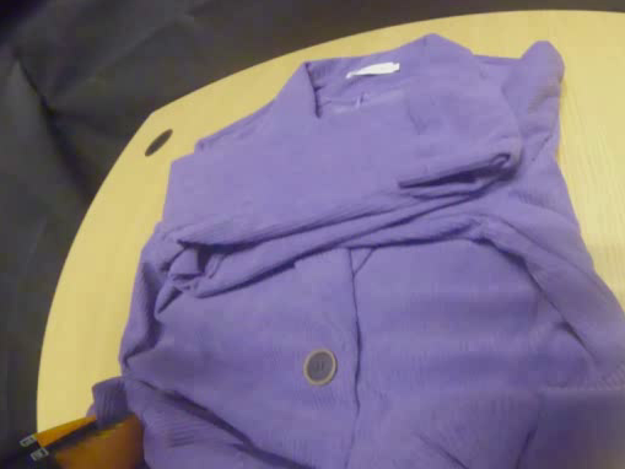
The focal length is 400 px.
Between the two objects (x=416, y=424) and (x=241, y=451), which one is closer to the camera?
(x=416, y=424)

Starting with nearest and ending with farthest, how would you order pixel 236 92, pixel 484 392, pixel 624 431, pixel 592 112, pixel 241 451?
pixel 624 431 < pixel 484 392 < pixel 241 451 < pixel 592 112 < pixel 236 92

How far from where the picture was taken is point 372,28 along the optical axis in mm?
508

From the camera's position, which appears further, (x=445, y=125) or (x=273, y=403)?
(x=445, y=125)

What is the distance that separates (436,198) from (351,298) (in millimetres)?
81

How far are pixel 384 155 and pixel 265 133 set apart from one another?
162 mm

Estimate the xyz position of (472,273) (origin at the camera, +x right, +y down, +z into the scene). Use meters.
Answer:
(0.086, 0.023, 0.199)

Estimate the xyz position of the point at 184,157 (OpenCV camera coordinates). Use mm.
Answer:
(-153, -100, 428)

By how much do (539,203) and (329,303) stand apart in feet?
0.45

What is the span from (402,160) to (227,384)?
20.7 centimetres

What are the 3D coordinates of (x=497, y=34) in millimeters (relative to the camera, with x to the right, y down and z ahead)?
(171, -270, 366)

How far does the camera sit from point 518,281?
182mm

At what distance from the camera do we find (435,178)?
0.700 ft

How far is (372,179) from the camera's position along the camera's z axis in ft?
0.79

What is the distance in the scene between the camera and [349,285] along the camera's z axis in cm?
22.9

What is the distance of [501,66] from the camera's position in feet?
0.99

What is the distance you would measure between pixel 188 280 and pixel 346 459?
18.5 centimetres

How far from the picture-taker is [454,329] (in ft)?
0.60

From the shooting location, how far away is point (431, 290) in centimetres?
20.4

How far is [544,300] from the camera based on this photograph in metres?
0.17

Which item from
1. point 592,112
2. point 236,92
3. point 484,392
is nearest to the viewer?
point 484,392

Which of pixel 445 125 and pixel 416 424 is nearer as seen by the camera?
pixel 416 424

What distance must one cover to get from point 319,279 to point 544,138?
7.00 inches
